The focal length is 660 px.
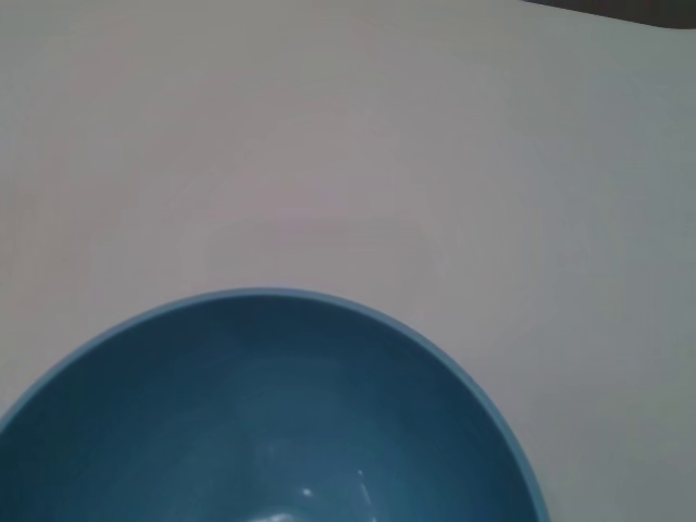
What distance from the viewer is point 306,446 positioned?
0.764 feet

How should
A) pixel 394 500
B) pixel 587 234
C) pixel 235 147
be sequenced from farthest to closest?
pixel 235 147 → pixel 587 234 → pixel 394 500

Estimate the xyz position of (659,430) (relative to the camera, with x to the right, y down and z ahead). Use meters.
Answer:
(0.112, 0.062, 0.245)

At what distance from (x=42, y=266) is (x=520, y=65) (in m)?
0.29

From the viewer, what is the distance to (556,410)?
0.25m

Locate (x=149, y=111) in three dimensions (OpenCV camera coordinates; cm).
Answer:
(-12.0, -8.8, 38.7)

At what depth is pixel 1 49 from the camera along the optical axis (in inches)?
17.21

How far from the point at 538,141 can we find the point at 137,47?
10.39 inches

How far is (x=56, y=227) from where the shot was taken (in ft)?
1.07

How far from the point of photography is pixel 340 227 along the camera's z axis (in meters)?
0.32

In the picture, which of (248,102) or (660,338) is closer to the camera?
(660,338)

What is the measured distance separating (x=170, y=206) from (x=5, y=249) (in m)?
0.08

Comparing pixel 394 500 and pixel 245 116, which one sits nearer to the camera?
pixel 394 500

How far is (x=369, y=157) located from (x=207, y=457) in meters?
0.19

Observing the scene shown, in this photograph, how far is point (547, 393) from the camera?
25.6 cm

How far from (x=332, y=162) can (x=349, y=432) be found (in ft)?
0.55

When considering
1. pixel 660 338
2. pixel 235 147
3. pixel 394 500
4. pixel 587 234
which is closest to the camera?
pixel 394 500

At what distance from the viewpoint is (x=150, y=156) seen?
1.180ft

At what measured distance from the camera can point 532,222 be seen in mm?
318

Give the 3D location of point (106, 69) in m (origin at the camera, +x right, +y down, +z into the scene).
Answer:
(-0.156, -0.122, 0.417)

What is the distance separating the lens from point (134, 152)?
0.36m
